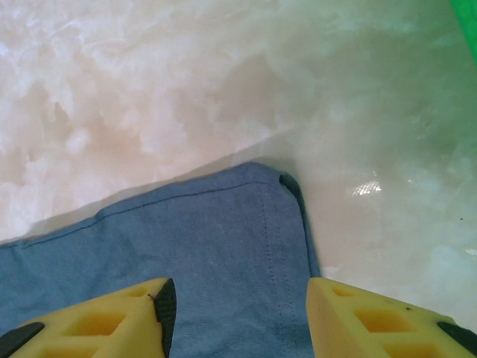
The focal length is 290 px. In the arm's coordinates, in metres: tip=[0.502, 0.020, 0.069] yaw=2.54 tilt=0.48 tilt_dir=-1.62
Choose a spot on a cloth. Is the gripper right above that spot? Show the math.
Cloth: at (226, 233)
Going straight down, the gripper lands at: (269, 246)
Offset right in the image ≈ -0.023 m
Offset up in the image ≈ 0.005 m
Image right, in the arm's axes = (cos(yaw), sin(yaw)) = (cos(2.54), sin(2.54)) = (-0.824, 0.566)
Image up, in the arm's axes = (-sin(yaw), cos(yaw)) = (-0.566, -0.824)
Move = offset right × image right + offset up × image up = -0.023 × (-0.824, 0.566) + 0.005 × (-0.566, -0.824) = (0.016, -0.017) m
Goal = tip + move = (0.502, 0.020) + (0.016, -0.017) = (0.518, 0.003) m
Length of the move = √(0.016² + (-0.017)²) = 0.023 m
Lined up (within 0.02 m)? 0.023 ≥ 0.02, so no
